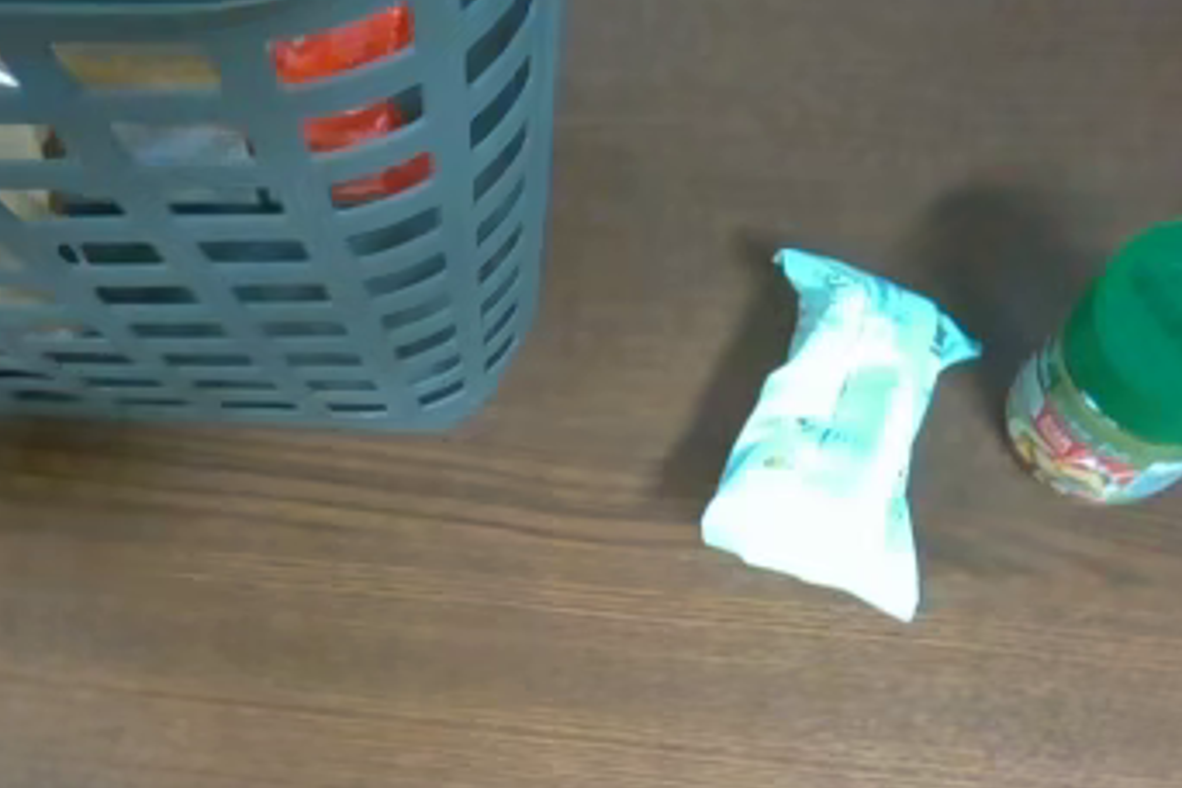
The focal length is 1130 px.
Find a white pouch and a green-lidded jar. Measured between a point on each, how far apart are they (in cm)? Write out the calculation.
White pouch: at (810, 516), depth ≈ 36.9 cm
Green-lidded jar: at (1180, 357), depth ≈ 32.8 cm
Gap across the image ≈ 10.9 cm
Depth gap = 36.9 - 32.8 = 4.1 cm
Total distance = √(gap across the image² + depth gap²) = √(10.9² + 4.1²) = 11.6 cm
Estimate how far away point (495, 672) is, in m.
0.399
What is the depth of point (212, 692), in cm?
40.3
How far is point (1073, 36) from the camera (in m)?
0.458
